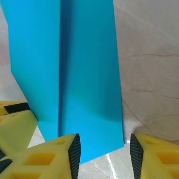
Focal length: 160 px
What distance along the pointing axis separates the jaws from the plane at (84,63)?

1.8 cm.

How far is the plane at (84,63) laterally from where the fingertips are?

Left by 1.2 cm.

